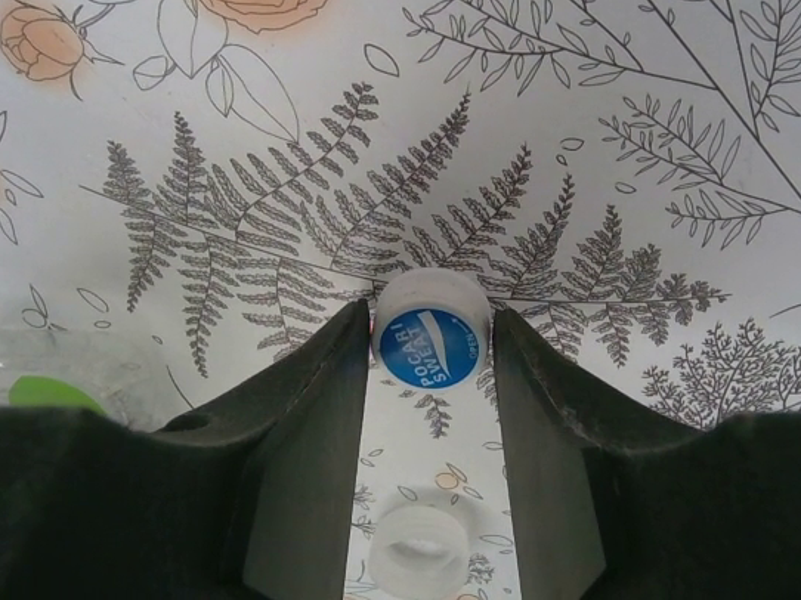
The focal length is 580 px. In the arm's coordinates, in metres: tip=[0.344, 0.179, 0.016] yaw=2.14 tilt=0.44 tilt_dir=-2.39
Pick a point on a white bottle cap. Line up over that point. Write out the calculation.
White bottle cap: pixel (432, 312)
Spot straight below the gripper: (430, 317)
Error right in the picture: about 0.002 m
Error up in the picture: about 0.011 m
Picture right, in the arm's axes = (cos(yaw), sin(yaw)) = (cos(2.14), sin(2.14)) = (-0.539, 0.842)
Picture up, in the arm's axes = (-sin(yaw), cos(yaw)) = (-0.842, -0.539)
Move = error right * picture right + error up * picture up = 0.002 * (-0.539, 0.842) + 0.011 * (-0.842, -0.539) = (-0.010, -0.004) m
Goal = tip + move = (0.344, 0.179) + (-0.010, -0.004) = (0.334, 0.175) m
Length of the move = sqrt((-0.010)^2 + (-0.004)^2) = 0.011 m
Lined up to begin with (within 0.02 m)? 0.011 < 0.02, so yes
